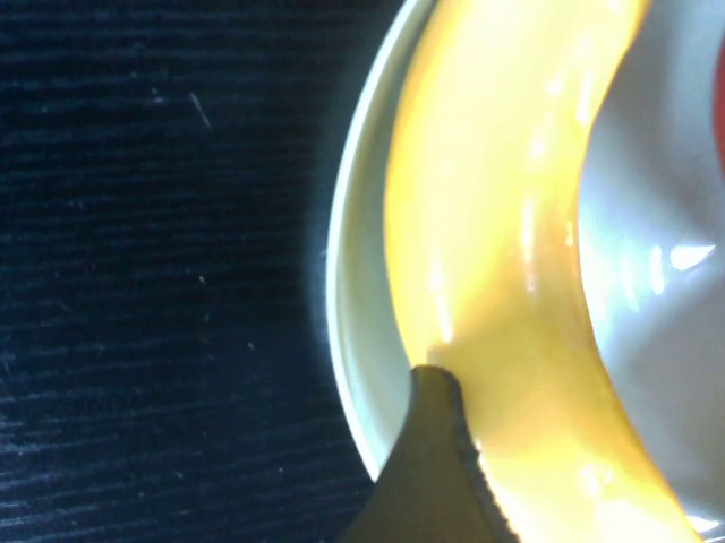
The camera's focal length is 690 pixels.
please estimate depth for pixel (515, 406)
112 millimetres

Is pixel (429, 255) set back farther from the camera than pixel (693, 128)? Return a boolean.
False

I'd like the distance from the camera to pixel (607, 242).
147 millimetres

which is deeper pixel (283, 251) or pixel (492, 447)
Pixel (283, 251)

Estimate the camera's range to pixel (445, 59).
113 millimetres

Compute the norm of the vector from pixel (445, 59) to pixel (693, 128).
62 millimetres

